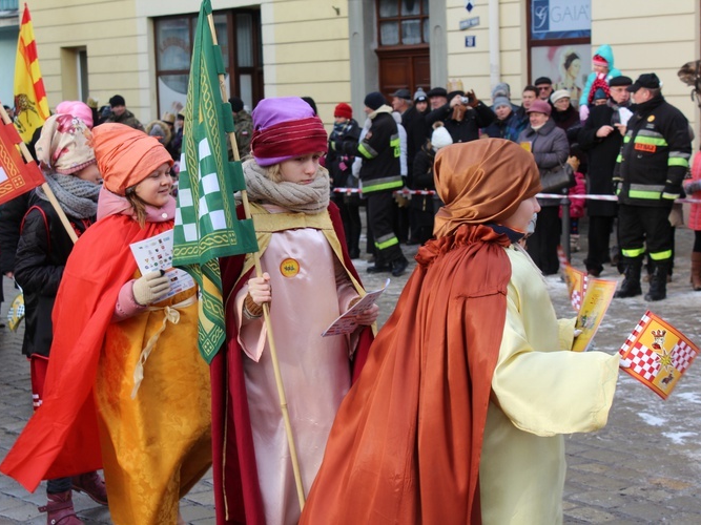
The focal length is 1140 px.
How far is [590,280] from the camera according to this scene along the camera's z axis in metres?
3.48

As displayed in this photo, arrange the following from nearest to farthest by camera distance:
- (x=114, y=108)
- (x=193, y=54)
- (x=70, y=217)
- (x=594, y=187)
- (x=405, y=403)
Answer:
(x=405, y=403) < (x=193, y=54) < (x=70, y=217) < (x=594, y=187) < (x=114, y=108)

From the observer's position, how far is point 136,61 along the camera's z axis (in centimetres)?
2310

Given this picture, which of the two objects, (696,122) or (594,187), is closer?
(594,187)

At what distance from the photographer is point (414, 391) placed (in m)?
3.04

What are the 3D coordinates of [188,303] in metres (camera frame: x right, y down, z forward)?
(-0.65, 0.17, 4.55)

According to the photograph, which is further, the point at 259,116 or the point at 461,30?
the point at 461,30

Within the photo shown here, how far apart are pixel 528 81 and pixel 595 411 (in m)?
14.5

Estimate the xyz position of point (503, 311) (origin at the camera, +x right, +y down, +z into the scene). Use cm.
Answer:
(40, 13, 298)

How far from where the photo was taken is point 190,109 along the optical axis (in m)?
3.99

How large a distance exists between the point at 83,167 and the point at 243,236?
1522 millimetres

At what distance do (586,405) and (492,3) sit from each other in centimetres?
1457

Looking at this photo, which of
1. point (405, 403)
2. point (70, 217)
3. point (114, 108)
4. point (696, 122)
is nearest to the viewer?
point (405, 403)

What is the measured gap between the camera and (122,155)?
4470 millimetres

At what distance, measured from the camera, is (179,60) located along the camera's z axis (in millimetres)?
22709

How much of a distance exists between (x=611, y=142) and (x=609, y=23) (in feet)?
14.9

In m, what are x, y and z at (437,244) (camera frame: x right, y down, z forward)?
(0.24, -0.05, 3.19)

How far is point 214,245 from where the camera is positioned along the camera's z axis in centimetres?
380

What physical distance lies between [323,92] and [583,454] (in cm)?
1433

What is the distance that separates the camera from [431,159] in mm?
12997

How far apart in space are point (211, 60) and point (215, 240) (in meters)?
0.63

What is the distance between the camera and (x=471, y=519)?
2.98m

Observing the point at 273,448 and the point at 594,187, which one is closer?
the point at 273,448
